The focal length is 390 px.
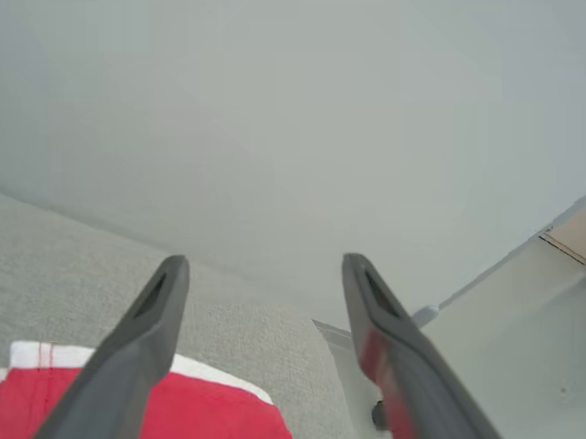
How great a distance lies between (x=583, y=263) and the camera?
3527 millimetres

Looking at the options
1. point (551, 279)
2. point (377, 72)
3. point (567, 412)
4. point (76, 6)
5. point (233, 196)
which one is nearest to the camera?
point (76, 6)

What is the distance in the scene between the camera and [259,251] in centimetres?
70.8

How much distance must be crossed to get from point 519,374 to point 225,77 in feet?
5.502

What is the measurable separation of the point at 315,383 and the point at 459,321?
1.443 metres

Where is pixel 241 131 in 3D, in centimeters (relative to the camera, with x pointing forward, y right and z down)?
(55.7, -7.3, -12.6)

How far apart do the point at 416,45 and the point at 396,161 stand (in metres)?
0.171

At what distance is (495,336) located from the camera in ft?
5.633

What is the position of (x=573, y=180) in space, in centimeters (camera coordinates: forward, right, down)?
(68.7, 46.2, -6.5)

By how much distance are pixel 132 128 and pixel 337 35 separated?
11.86 inches

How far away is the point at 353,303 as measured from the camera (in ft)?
0.318

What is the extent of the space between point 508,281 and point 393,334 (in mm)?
2427

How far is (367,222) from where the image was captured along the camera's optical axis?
69.6cm

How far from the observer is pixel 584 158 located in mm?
661

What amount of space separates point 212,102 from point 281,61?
106 mm

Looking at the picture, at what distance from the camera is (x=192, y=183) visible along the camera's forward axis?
1.974 feet

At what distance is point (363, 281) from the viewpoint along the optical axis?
9.8 cm

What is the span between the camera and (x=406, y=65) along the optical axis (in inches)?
20.90

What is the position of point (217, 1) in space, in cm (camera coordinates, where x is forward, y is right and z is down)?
(45.2, -8.8, -25.4)

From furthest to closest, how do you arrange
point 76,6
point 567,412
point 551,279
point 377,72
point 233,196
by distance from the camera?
point 551,279, point 567,412, point 233,196, point 377,72, point 76,6

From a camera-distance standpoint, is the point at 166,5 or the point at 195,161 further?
the point at 195,161

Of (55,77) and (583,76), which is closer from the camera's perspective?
(55,77)

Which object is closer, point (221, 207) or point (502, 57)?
point (502, 57)
